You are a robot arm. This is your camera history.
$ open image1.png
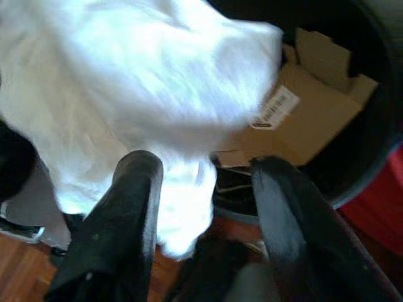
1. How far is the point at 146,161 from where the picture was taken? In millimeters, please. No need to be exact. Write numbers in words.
Eighty-six millimetres
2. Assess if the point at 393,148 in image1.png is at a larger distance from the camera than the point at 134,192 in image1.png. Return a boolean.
True
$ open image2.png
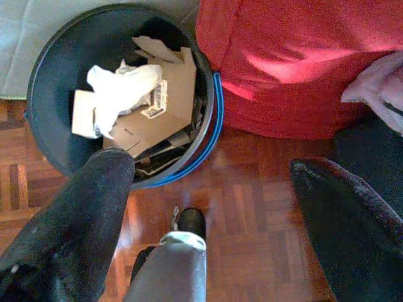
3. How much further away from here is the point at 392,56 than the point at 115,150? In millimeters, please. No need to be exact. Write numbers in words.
Two hundred twenty-eight millimetres
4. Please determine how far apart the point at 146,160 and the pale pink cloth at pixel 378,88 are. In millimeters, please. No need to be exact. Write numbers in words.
Three hundred ninety-five millimetres
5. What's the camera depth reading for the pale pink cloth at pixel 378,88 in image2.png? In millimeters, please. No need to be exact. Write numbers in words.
Three hundred sixty millimetres
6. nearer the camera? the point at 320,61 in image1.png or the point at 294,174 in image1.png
The point at 294,174 in image1.png
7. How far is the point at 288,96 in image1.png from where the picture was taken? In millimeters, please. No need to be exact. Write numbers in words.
Three hundred ninety-nine millimetres
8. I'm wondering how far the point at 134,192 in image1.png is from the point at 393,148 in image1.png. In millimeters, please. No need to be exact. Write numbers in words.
Two hundred seventy-nine millimetres
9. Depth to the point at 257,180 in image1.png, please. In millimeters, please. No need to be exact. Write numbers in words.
Ninety-six millimetres
